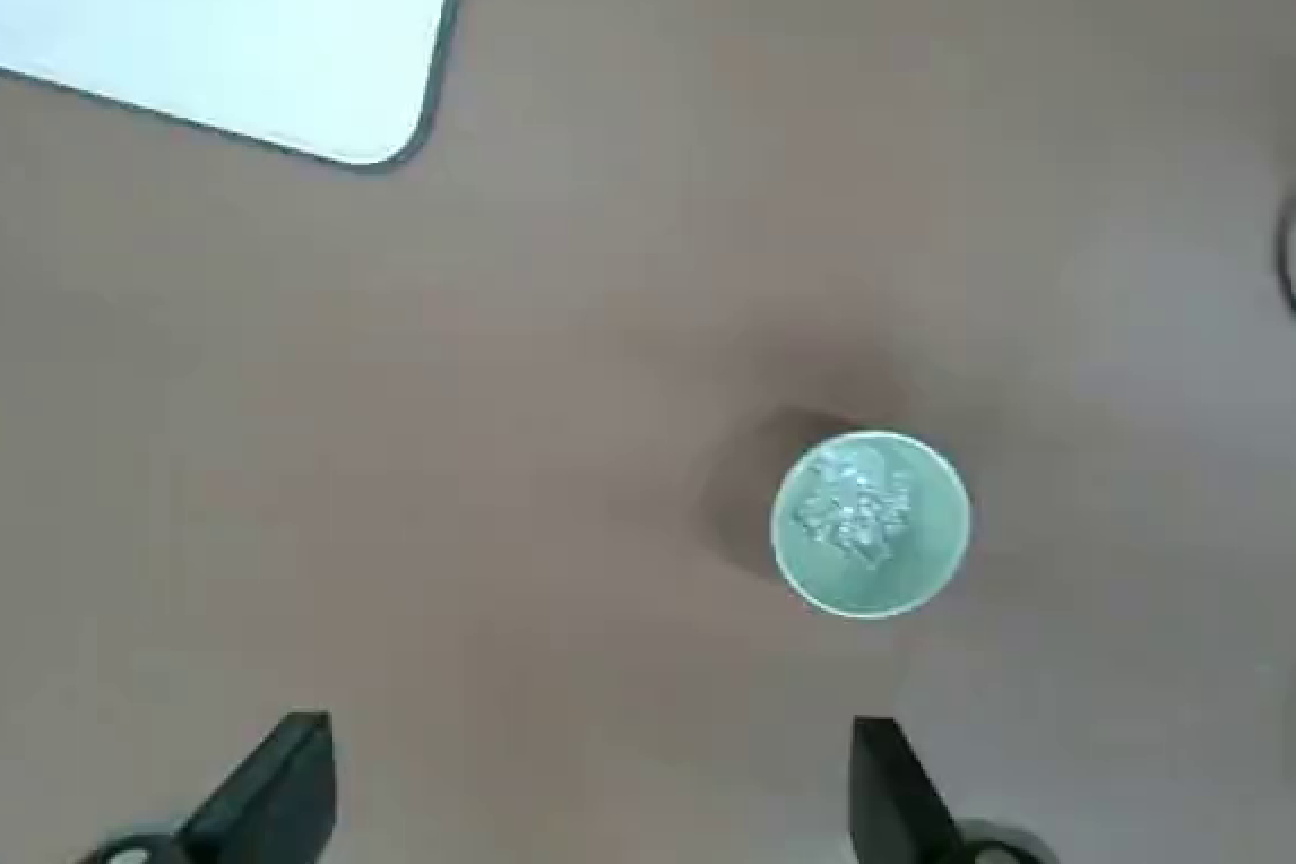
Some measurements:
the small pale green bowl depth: 571 mm
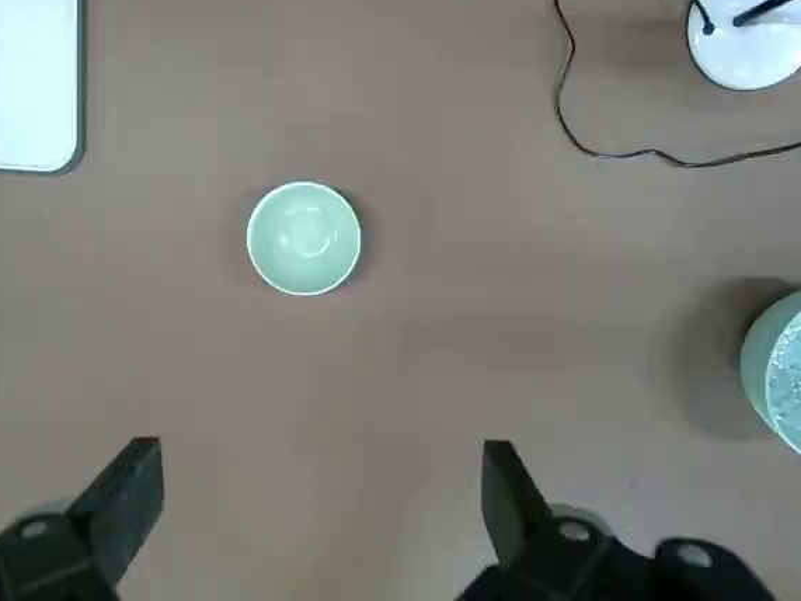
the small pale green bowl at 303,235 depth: 621 mm
